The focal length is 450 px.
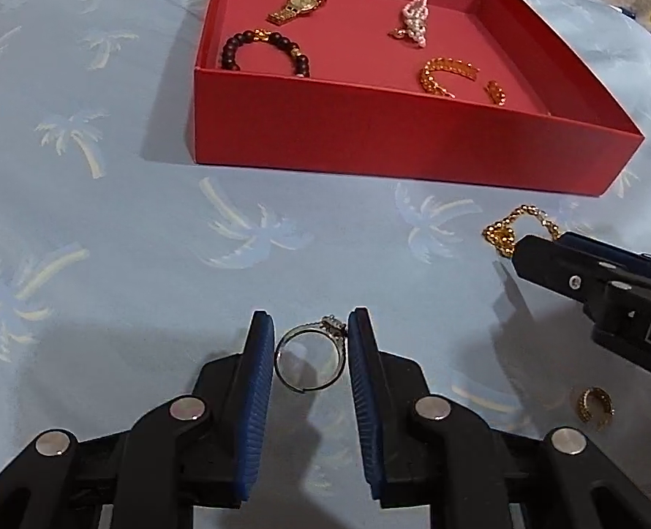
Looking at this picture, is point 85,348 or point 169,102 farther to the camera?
point 169,102

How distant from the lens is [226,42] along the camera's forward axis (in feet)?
0.796

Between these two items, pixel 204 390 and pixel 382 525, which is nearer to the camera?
pixel 204 390

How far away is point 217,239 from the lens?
0.170 meters

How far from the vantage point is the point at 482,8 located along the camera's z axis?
0.350 metres

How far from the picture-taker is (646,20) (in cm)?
48.2

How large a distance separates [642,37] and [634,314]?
1.774ft

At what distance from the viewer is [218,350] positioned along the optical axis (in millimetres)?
144

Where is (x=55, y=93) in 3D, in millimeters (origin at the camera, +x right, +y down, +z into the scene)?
(-147, -89, 199)

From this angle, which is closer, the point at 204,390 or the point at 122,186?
the point at 204,390

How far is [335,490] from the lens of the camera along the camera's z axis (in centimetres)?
12.5

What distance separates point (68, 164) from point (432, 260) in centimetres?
16.5

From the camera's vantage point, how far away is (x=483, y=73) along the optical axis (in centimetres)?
29.7

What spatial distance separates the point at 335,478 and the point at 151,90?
20.5 cm

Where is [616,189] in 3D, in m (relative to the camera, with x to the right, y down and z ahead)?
(0.195, -0.043, 0.252)

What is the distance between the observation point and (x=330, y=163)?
197 millimetres

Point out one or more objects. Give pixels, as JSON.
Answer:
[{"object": "silver ring", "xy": [332, 325]}, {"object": "chain", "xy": [506, 233]}]

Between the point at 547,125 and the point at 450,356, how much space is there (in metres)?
0.118
